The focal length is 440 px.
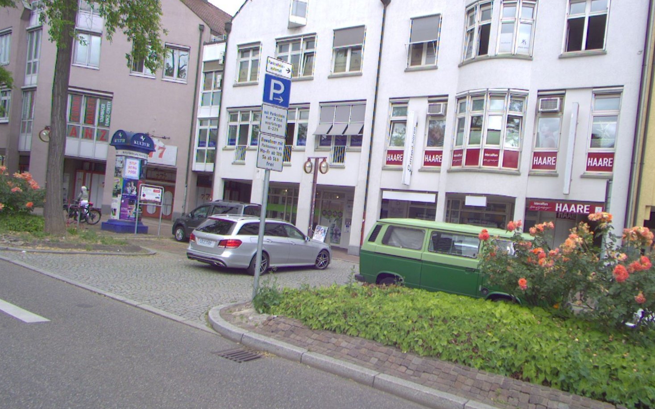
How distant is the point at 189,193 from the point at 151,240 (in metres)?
11.4

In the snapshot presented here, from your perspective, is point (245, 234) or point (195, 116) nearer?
point (245, 234)

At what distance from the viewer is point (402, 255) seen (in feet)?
30.8

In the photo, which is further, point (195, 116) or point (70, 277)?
point (195, 116)

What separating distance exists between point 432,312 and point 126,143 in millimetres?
17115

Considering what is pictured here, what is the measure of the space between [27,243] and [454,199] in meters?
16.0

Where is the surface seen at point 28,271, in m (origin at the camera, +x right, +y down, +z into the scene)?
(-5.61, 1.24, 8.77)

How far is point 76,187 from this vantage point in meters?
31.6

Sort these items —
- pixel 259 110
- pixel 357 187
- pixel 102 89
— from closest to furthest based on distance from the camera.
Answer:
pixel 259 110
pixel 357 187
pixel 102 89

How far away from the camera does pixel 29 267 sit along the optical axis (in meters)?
9.03

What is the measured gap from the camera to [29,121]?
29485 millimetres

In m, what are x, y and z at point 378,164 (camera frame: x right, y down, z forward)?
(2.31, -1.71, 19.67)

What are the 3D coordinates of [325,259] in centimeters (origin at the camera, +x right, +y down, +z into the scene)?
(-3, 173, 1438)

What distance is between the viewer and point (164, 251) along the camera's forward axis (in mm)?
14899

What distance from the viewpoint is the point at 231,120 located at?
86.2ft

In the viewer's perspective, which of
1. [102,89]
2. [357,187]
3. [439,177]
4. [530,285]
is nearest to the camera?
[530,285]

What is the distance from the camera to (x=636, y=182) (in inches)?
544

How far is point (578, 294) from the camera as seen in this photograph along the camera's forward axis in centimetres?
522

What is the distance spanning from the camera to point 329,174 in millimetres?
21298

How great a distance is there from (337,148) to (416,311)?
16.8 meters

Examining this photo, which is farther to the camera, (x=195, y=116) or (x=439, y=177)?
(x=195, y=116)

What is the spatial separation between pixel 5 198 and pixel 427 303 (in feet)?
43.4

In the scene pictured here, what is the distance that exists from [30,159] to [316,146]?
78.7 feet
